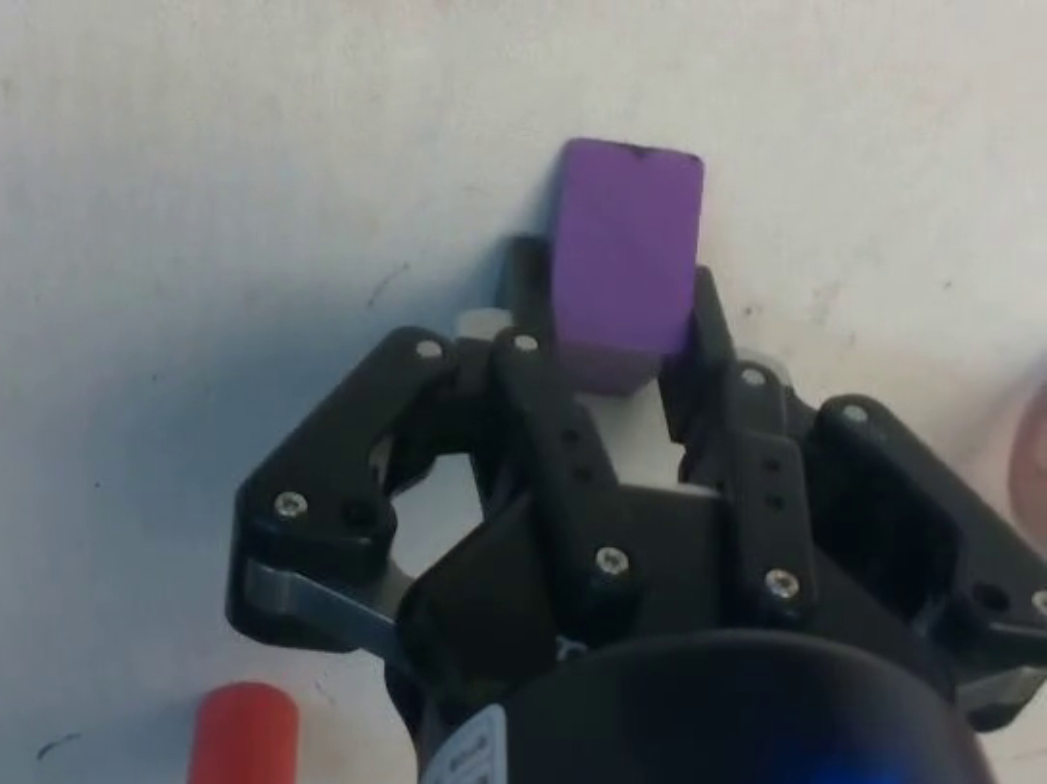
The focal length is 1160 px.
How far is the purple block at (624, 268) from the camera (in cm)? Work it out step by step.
Real span: about 2.9 cm
Opposite edges: (551, 262), (695, 275)
Span in pixels = sqrt((695 - 551)^2 + (275 - 262)^2) = 145 px
Depth = focal length * real span / span in pixels = 1160 * 2.9 / 145 = 23.2 cm
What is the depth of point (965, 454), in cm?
29.0
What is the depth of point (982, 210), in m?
0.250
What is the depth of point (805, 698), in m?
0.115
